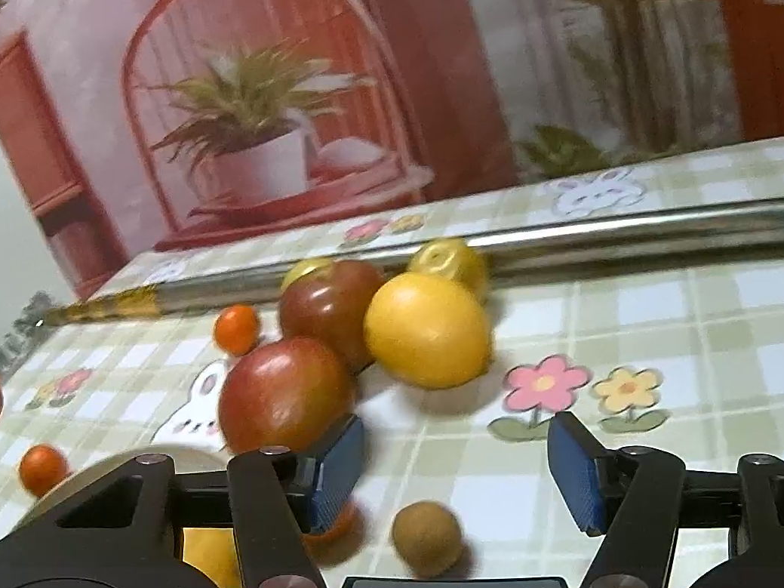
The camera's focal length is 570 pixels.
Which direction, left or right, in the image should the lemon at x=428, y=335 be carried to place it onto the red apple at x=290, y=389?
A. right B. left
B

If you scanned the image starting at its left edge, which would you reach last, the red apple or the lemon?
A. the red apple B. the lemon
B

